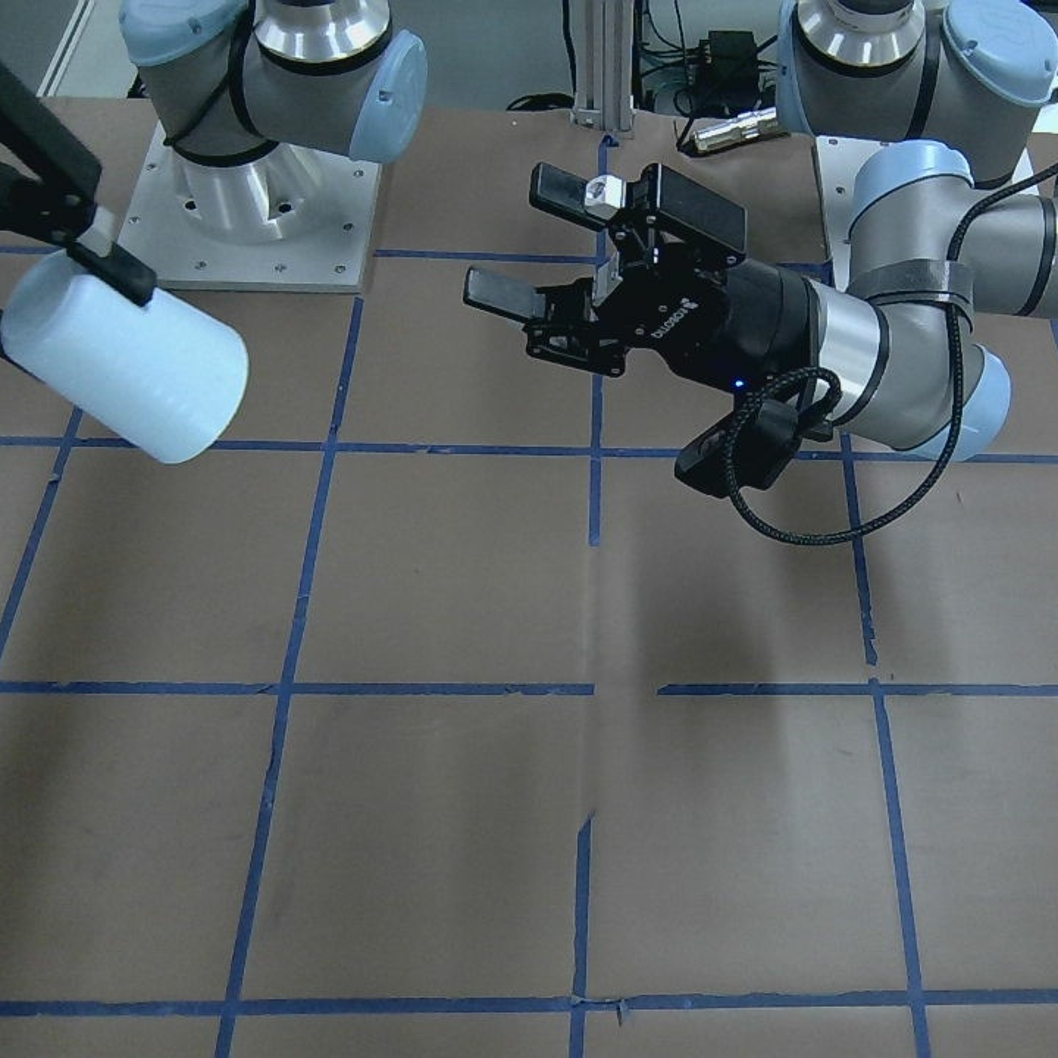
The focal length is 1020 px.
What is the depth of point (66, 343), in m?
0.440
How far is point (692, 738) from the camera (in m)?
0.835
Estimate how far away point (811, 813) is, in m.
0.807
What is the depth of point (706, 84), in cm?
223.8
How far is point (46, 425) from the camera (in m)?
0.954
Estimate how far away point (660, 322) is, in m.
0.558
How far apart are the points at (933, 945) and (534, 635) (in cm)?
39.9
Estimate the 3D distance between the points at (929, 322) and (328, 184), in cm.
77.1
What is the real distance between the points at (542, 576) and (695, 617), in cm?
14.0
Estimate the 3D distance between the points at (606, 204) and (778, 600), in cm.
48.7
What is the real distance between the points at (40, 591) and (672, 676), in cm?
54.3
